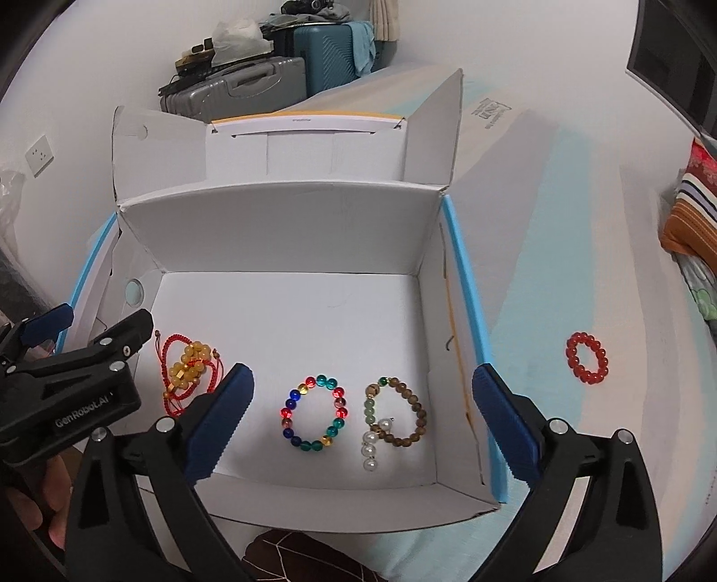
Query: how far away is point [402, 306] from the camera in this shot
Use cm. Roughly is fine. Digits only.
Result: 29
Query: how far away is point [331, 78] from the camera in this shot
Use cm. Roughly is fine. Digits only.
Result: 78
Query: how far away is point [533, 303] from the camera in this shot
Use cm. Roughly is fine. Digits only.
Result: 30
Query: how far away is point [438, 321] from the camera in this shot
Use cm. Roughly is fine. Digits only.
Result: 22
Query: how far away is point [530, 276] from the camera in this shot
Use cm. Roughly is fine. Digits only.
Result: 33
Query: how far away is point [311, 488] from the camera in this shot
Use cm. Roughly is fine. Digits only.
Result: 19
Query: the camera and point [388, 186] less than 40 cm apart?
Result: yes
